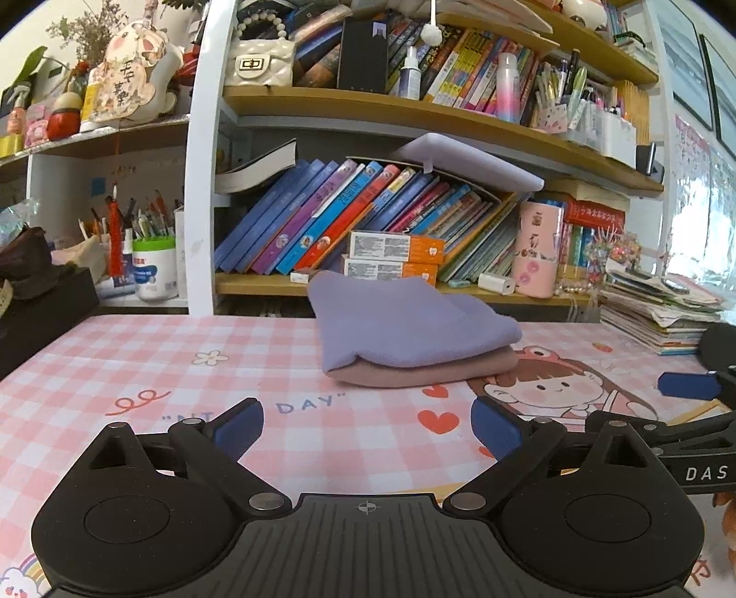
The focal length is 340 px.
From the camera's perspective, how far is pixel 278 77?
1.255 ft

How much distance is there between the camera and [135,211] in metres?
0.555

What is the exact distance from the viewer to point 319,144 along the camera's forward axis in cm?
55.4

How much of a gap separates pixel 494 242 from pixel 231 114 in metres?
0.497

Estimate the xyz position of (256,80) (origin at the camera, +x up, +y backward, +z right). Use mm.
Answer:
(331, -378, -157)

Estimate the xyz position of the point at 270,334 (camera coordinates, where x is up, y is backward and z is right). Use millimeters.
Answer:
(-20, -405, -119)

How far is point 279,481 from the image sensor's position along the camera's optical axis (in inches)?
7.29

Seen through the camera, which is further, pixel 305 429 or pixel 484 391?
pixel 484 391

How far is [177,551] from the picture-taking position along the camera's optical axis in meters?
0.041

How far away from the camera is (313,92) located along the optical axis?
39.5 centimetres

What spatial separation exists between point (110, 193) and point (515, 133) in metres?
0.857

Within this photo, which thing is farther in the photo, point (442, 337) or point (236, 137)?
point (236, 137)

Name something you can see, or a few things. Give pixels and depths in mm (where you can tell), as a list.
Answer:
- bookshelf [264, 284]: 478 mm
- folded lavender garment [405, 327]: 320 mm
- pink tumbler [536, 248]: 519 mm
- folded dusty-pink garment [414, 375]: 305 mm
- pink checked table mat [137, 363]: 295 mm
- black box [41, 312]

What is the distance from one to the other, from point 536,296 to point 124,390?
59.7cm

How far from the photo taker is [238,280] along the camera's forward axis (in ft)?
1.587

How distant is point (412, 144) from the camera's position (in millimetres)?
458

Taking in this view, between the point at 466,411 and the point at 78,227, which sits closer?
the point at 466,411

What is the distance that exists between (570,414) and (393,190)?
419 mm
